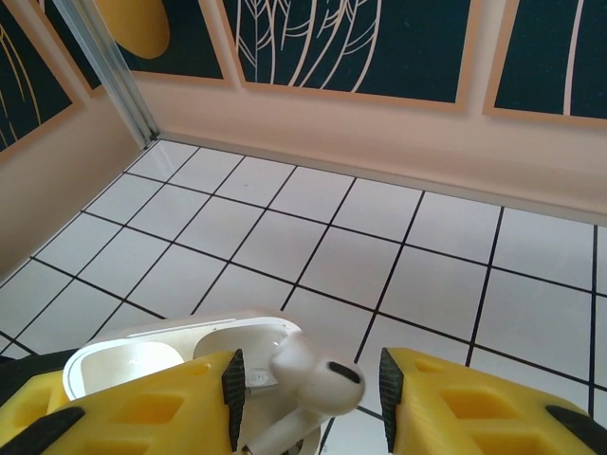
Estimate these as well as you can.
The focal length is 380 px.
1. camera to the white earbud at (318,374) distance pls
approx. 9.4 centimetres
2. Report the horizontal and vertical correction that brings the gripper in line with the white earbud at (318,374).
0.2 centimetres to the right / 0.2 centimetres down
